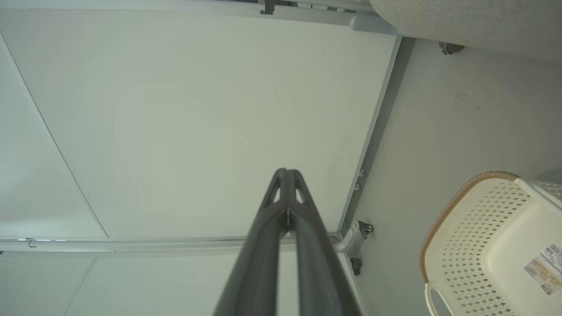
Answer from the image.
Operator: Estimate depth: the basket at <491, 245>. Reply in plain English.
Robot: In camera coordinates, the basket at <491, 245> has a depth of 42.2 centimeters.
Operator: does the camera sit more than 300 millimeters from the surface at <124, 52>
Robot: yep
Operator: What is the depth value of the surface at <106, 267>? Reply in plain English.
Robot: Along the camera's viewing axis, the surface at <106, 267> is 90.5 centimeters out.
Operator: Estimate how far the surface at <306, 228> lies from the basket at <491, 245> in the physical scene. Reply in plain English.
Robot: The distance of the basket at <491, 245> from the surface at <306, 228> is about 57.4 centimeters.
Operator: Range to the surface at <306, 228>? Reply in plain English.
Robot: The surface at <306, 228> lies at roughly 7.1 centimeters from the camera.
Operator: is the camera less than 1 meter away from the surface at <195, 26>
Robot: yep
